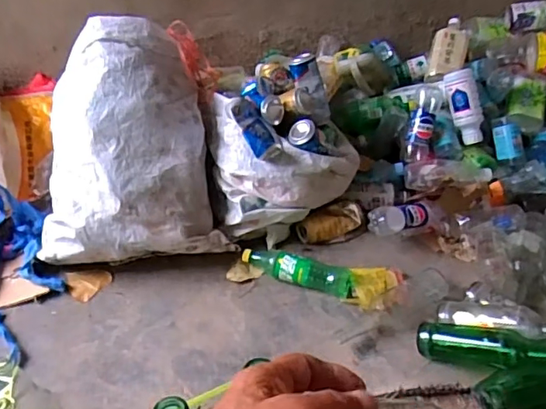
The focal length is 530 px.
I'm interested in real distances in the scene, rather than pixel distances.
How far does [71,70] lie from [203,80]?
0.973 ft

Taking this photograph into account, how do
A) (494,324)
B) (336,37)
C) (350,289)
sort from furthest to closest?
(336,37), (350,289), (494,324)

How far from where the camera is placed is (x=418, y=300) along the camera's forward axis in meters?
1.061

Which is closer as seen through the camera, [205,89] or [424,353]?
[424,353]

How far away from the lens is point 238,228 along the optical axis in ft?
3.770

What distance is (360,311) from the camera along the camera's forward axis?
1.035 meters

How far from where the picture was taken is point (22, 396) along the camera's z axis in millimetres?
834

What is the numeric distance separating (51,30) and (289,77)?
2.386 ft

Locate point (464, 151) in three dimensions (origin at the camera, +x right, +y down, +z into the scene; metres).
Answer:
(0.469, -0.130, 1.299)

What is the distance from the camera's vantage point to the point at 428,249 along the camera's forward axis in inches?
47.06

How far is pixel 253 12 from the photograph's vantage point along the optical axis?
1.453 metres

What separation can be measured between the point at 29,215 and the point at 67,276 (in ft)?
0.529

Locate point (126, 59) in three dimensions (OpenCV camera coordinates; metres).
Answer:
(-0.302, -0.300, 1.084)

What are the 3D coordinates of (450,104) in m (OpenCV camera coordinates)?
(0.428, -0.241, 1.285)

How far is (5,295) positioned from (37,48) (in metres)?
0.751

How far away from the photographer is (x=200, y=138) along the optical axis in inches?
45.08

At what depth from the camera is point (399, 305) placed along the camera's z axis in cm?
105.1

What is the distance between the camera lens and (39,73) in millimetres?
1511

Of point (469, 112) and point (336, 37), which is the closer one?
point (469, 112)

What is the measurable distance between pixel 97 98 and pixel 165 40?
212 millimetres

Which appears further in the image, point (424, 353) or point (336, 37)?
point (336, 37)

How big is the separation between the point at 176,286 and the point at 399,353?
47.4 cm

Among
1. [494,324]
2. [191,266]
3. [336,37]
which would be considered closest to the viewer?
[494,324]
